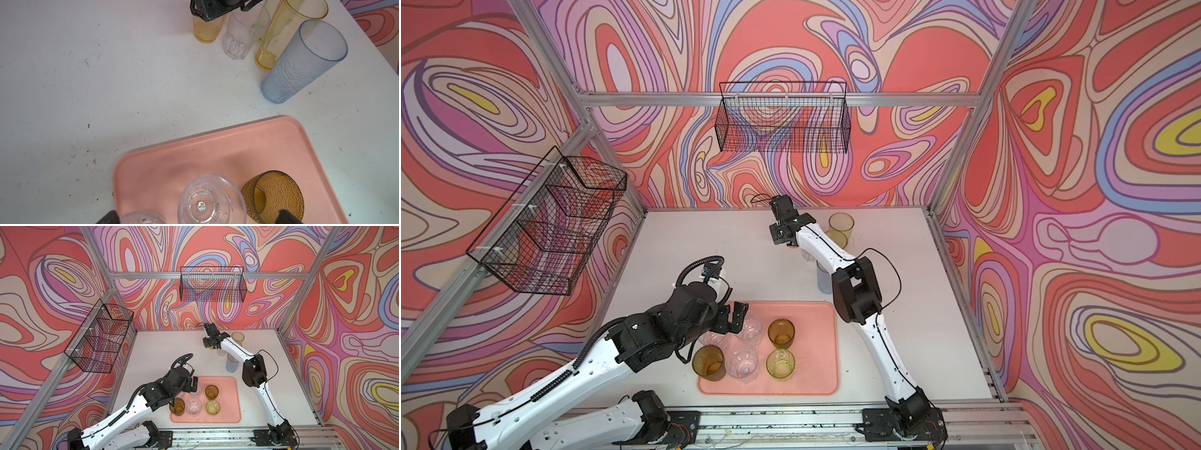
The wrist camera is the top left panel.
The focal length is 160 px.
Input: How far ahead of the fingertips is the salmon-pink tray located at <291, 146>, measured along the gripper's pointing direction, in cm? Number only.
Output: 22.3
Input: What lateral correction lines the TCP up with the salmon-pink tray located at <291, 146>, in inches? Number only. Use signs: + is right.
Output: +7.8
